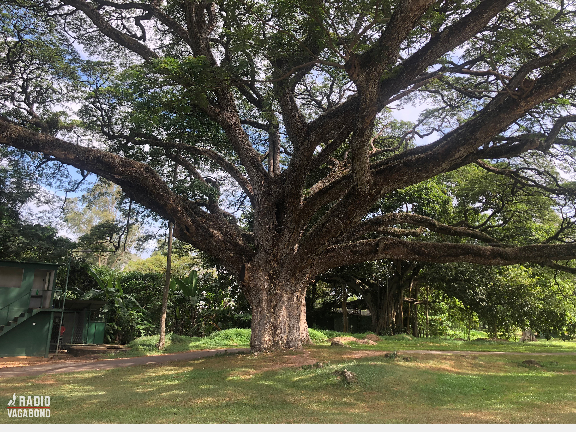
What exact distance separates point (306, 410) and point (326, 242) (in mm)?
5511

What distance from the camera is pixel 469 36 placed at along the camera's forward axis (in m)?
6.84

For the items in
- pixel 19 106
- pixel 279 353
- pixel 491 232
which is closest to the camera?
pixel 279 353

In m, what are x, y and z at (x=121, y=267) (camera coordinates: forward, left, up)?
(40.00, 18.18, -5.56)

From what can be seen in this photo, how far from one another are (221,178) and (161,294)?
6959 millimetres

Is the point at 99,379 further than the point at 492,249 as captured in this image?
No

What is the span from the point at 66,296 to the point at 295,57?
14220mm

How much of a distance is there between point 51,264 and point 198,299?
21.8 feet

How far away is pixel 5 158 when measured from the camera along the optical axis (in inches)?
553

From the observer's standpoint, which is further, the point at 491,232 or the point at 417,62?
the point at 491,232

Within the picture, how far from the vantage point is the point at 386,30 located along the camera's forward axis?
6297 millimetres

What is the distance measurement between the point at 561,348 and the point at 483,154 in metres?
11.2

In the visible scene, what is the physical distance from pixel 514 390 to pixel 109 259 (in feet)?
114

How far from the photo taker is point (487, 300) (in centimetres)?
1712

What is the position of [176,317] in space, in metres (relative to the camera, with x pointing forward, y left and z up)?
(18.67, 5.68, -5.17)

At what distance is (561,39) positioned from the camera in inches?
273

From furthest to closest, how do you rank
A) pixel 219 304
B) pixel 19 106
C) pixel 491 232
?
1. pixel 219 304
2. pixel 491 232
3. pixel 19 106

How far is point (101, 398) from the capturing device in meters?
5.64

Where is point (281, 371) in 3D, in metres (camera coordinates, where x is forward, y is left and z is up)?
(7.38, 0.14, -3.13)

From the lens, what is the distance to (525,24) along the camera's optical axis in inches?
293

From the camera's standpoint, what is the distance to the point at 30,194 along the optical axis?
1577cm

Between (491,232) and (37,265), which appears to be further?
(491,232)

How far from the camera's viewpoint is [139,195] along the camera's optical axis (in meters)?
9.30
